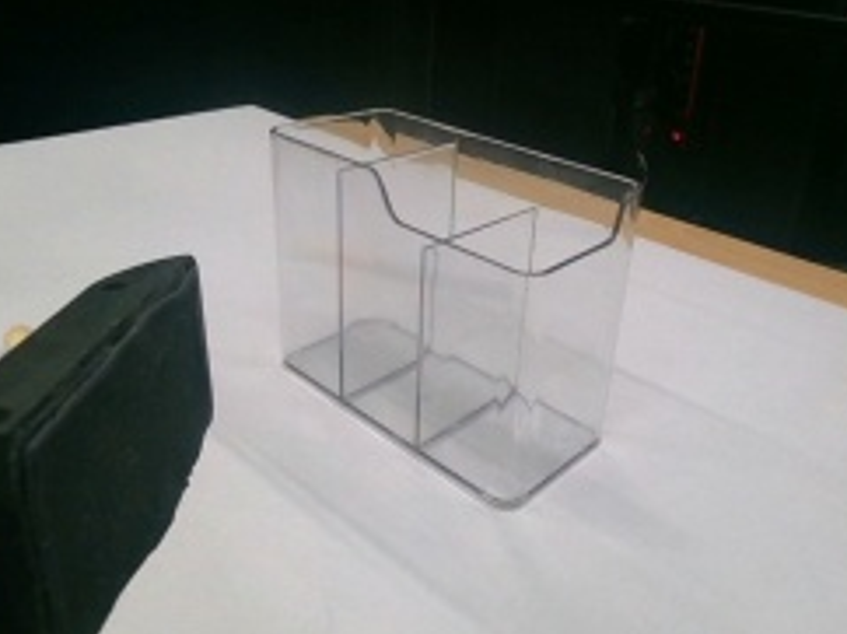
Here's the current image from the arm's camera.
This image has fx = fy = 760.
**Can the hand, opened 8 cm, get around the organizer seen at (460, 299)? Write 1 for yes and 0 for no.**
0

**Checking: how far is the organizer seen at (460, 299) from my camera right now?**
Looks like 23.4 cm.

